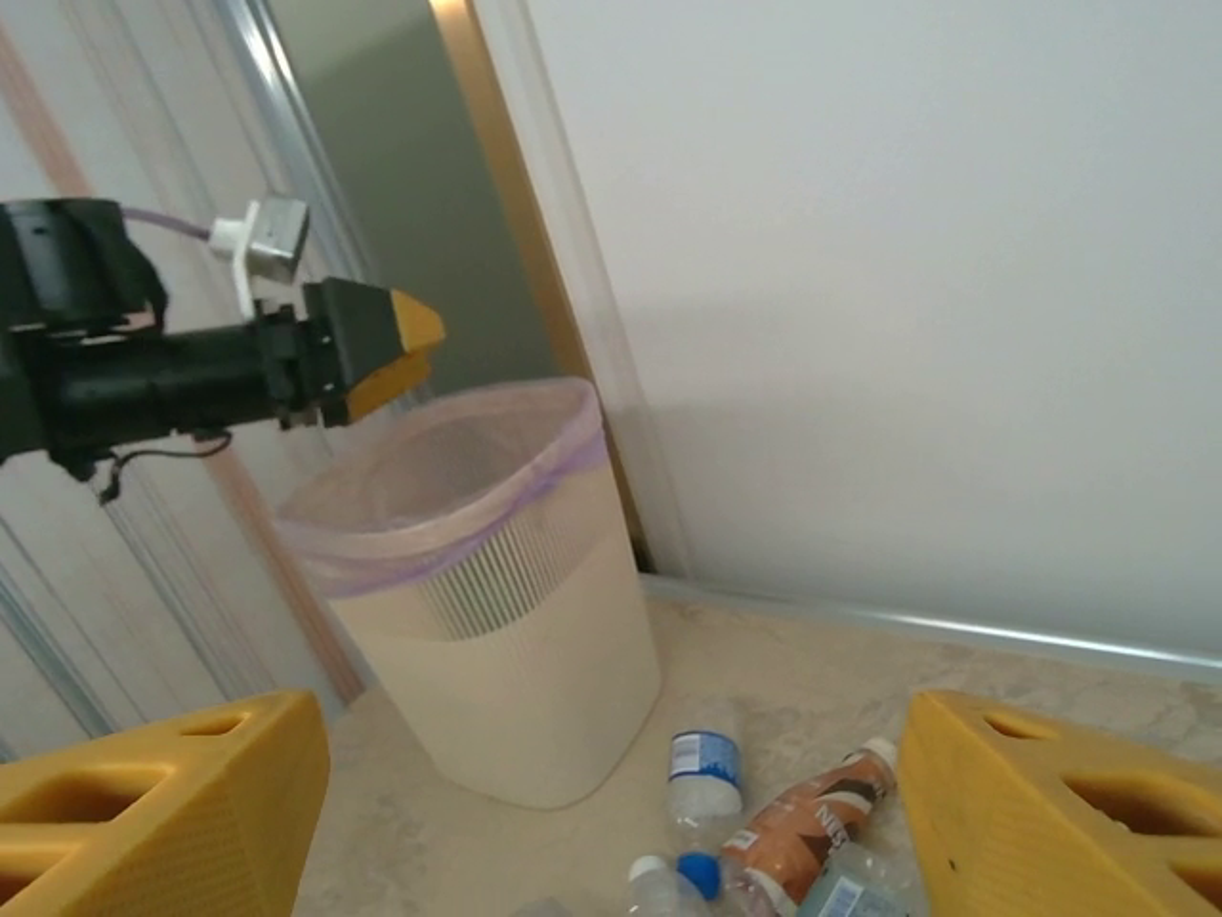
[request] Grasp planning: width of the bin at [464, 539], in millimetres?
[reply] ~244 mm.
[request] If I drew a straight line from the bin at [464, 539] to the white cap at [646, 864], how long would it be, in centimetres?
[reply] ~26.6 cm.
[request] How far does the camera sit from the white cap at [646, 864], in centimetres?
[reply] ~53.3 cm.
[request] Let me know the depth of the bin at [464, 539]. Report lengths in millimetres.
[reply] ~515 mm.
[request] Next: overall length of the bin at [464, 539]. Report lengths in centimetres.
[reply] ~37.6 cm.
